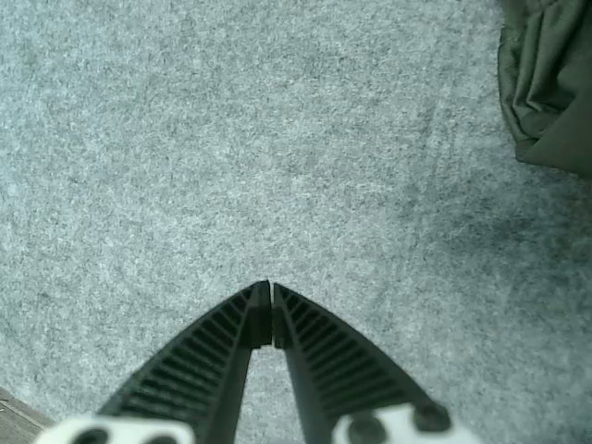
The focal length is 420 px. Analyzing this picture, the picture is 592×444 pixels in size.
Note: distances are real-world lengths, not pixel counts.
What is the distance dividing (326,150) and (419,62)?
2.44 inches

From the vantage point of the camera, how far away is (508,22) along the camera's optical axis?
191 mm

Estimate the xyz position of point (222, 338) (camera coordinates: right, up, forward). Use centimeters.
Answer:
(-1.8, -2.9, 10.5)

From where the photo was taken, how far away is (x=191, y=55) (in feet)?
0.822

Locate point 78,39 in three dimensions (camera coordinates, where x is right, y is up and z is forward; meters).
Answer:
(-0.145, 0.123, 0.280)

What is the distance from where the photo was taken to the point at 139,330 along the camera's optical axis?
258mm

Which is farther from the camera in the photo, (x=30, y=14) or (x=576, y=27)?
(x=30, y=14)

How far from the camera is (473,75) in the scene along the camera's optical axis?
19.8cm

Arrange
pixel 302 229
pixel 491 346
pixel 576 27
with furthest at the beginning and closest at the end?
pixel 302 229 > pixel 491 346 > pixel 576 27

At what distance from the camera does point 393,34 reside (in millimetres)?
211

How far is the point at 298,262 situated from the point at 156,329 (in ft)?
0.328

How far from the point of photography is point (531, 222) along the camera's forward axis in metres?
0.189

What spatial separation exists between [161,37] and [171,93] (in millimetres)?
36

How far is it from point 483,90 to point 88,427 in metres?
0.201

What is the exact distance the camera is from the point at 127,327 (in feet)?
0.856

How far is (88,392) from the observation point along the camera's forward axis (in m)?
0.269

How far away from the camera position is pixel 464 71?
0.199m

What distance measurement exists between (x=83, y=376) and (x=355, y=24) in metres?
0.268

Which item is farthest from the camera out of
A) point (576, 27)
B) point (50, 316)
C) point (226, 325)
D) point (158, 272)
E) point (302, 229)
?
point (50, 316)

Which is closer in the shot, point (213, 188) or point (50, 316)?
point (213, 188)

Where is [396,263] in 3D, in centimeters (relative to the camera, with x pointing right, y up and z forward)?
(5.1, -2.0, 20.8)

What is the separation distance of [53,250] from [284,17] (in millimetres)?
211
